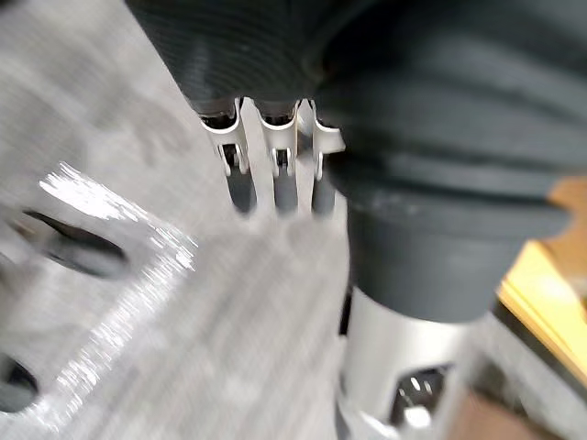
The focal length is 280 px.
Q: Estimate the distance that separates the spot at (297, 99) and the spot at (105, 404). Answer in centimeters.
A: They're about 63.8 centimeters apart.
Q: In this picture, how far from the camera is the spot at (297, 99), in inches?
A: Maybe 3.5 inches.
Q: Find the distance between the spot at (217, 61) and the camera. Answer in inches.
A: Looks like 2.9 inches.
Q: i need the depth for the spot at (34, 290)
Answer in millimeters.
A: That's 455 millimeters.
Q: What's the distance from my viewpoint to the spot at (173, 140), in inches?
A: Roughly 21.1 inches.
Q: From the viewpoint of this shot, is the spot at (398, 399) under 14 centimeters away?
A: Yes.
